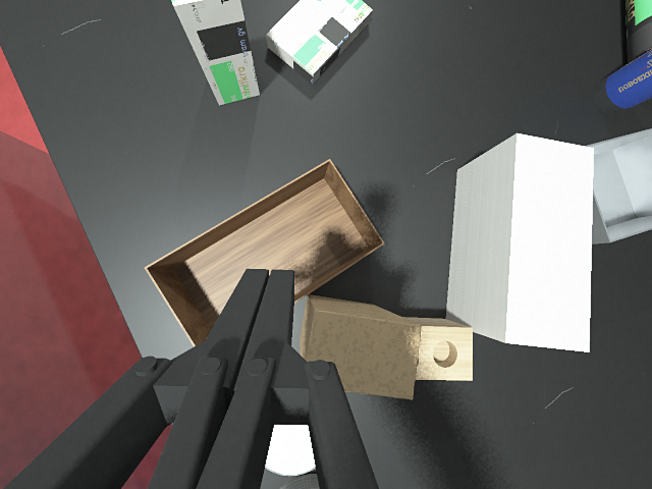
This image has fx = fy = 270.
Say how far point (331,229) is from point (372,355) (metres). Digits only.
0.157
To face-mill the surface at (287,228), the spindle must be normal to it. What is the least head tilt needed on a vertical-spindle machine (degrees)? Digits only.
0
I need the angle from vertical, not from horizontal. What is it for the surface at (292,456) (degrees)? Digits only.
90
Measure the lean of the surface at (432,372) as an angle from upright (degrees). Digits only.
90
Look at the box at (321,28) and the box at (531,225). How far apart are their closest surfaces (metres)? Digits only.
0.199
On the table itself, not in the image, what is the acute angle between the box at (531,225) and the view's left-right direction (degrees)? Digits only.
83
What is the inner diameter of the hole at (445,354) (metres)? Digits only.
0.025
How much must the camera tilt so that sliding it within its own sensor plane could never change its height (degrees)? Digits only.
8
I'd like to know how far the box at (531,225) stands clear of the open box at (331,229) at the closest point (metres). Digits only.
0.097
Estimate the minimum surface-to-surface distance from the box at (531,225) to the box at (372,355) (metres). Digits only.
0.086
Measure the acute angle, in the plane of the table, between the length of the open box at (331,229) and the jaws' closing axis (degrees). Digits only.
35
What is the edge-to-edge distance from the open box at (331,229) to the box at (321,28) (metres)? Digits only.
0.112
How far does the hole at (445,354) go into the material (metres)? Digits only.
0.013
